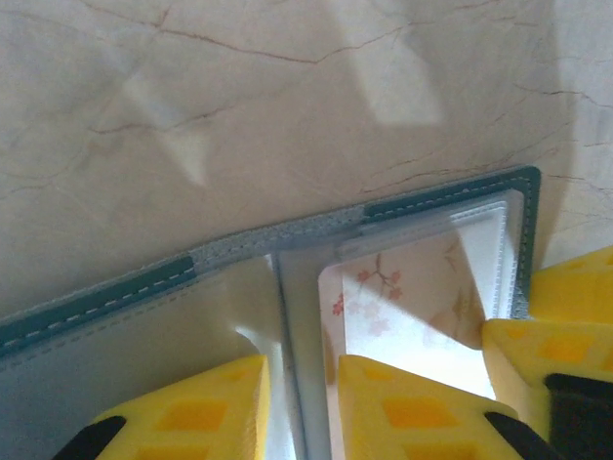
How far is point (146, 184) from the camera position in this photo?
2.92 inches

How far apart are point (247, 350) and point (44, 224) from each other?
4.9 cm

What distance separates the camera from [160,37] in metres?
0.067

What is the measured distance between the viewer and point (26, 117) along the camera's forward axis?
0.063 metres

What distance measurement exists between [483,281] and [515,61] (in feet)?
0.197

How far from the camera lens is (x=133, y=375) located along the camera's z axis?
82mm

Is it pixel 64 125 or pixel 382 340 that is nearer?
pixel 64 125

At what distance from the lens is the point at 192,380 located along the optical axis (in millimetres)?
75

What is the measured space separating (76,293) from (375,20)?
83mm

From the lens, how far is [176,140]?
7.3 cm

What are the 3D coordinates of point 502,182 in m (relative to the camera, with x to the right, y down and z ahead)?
(0.055, -0.014, 0.109)

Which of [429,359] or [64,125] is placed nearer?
[64,125]

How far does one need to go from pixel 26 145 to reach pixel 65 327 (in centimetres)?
3.6

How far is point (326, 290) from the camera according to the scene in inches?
3.50

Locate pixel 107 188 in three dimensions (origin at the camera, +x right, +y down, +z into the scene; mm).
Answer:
(-38, -8, 72)

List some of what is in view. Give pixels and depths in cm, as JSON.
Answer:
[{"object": "marble-look table", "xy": [287, 92], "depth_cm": 7.9}]

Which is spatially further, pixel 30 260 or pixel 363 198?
pixel 363 198

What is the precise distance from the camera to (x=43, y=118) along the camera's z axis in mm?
64
